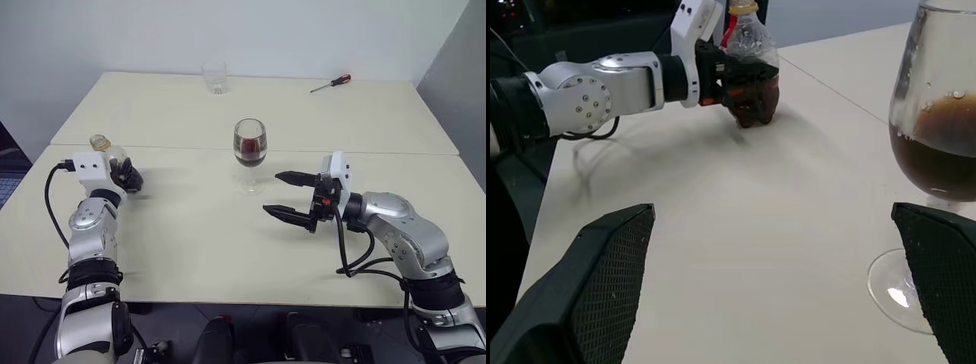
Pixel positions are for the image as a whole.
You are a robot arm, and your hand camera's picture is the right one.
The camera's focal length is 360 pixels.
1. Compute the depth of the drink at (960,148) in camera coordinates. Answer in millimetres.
146 millimetres from the camera.
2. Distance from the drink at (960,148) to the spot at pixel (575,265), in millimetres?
It comes to 148 millimetres.
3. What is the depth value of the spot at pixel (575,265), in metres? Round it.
It's roughly 0.07 metres from the lens.
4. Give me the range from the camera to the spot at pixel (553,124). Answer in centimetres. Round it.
33 centimetres or so.
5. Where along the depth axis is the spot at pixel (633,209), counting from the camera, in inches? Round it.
4 inches from the camera.
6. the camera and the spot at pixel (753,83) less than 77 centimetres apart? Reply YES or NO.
YES.
